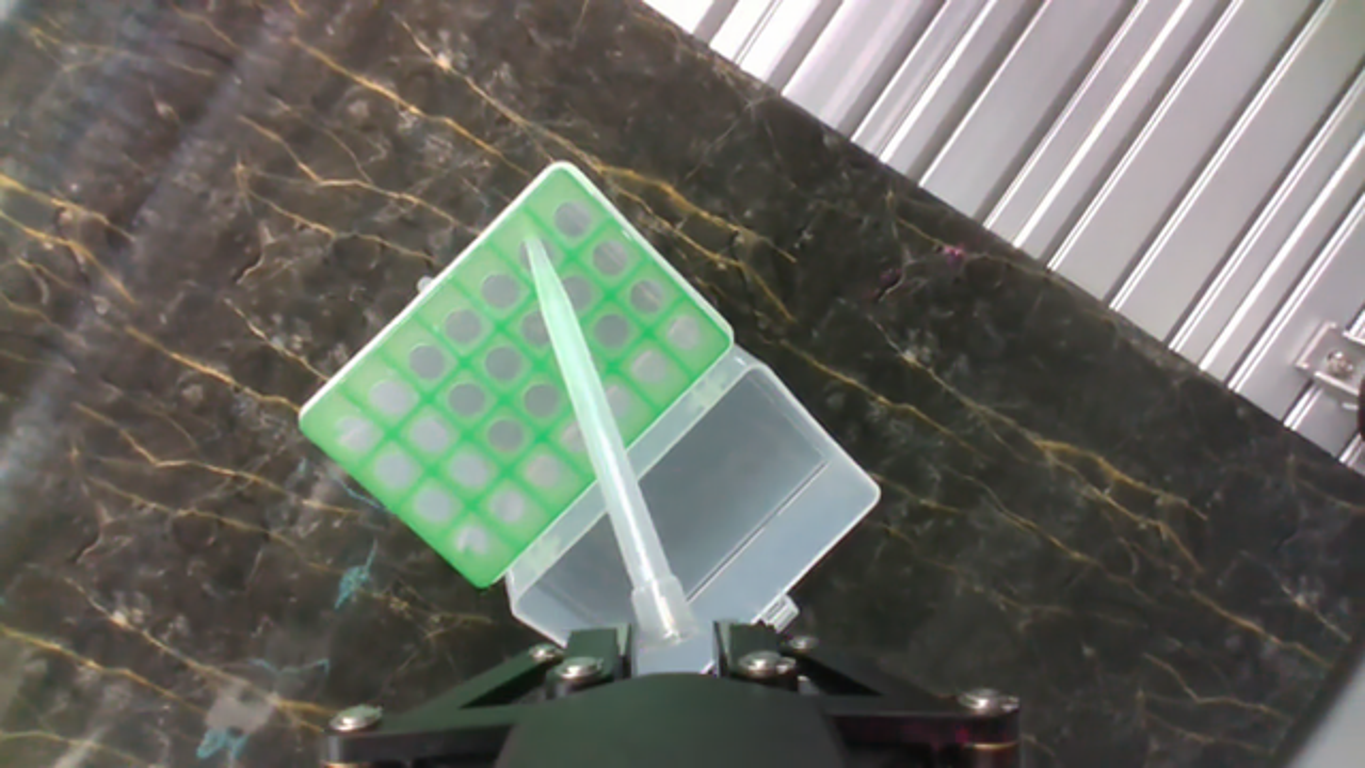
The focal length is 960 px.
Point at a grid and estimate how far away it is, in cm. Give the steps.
Location: (438, 417)
Edges: (387, 506), (648, 245)
Apparent size = √((648 - 387)² + (506 - 245)²) = 369 px
Real size ≈ 12.2 cm
Distance from the camera = focal length · real size / apparent size = 960 · 12.2 / 369 = 31.7 cm
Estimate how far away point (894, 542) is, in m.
0.484
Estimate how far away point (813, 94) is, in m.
0.452
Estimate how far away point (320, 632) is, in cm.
45.6
